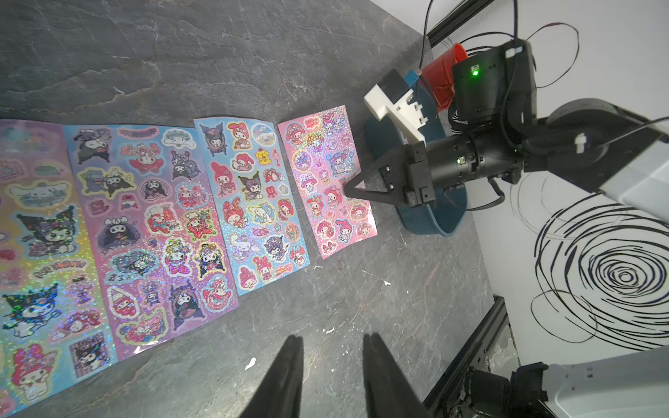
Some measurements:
To centre the red cup in view, should the wrist camera pan right or left?
A: left B: right
B
After flipping this image so left swaps with right, is the red cup on the left or right?
A: right B: left
B
